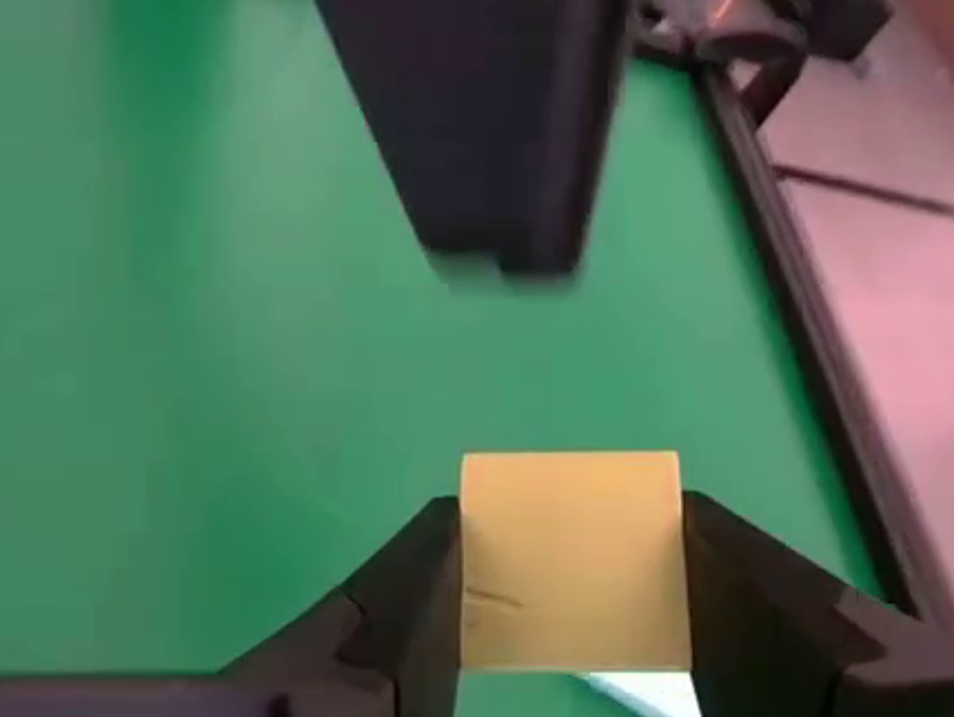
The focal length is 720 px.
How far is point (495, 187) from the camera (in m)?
0.087
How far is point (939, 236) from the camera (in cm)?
219.3
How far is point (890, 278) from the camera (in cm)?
197.9
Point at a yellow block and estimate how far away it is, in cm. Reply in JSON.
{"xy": [575, 562], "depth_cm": 12.3}
